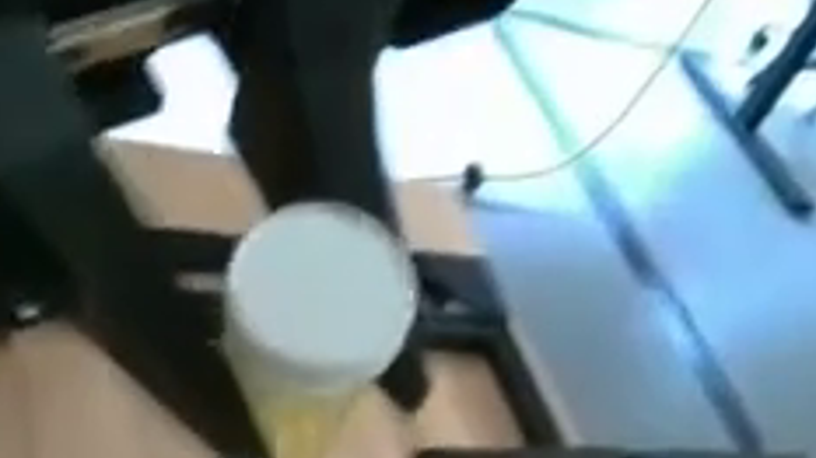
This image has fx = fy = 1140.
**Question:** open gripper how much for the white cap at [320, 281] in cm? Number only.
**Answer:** 2.7

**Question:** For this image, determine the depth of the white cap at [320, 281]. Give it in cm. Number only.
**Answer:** 16.5

